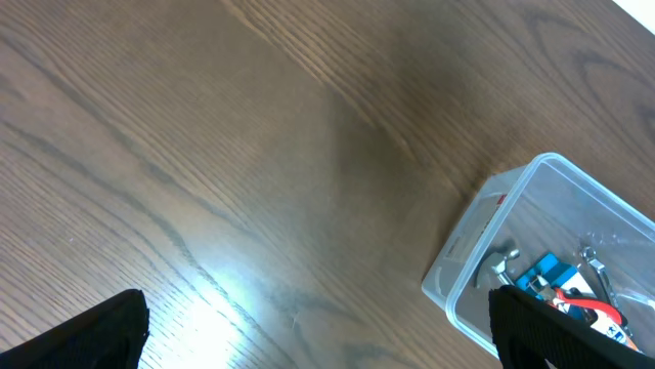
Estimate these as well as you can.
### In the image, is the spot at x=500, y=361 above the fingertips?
no

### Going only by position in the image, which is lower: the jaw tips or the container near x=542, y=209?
the jaw tips

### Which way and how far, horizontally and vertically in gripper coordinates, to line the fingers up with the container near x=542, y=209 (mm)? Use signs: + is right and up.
(+260, -132)

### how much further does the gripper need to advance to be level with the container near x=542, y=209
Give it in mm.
278

